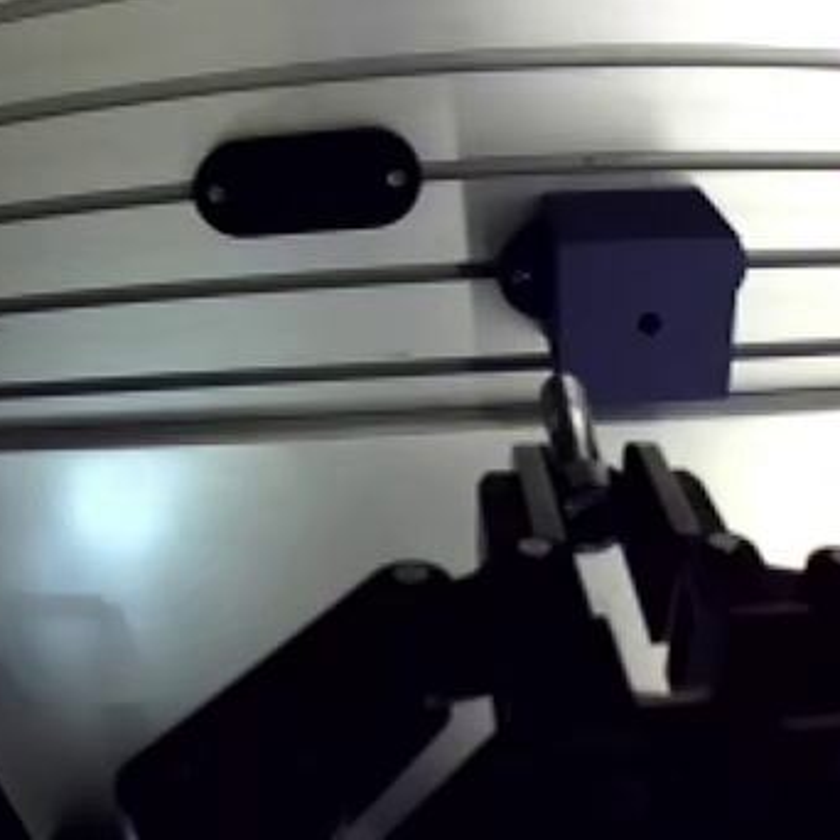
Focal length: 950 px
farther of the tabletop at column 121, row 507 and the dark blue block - the tabletop
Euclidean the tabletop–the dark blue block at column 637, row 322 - 29.6 cm
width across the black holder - 4.5 cm
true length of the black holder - 10.5 cm
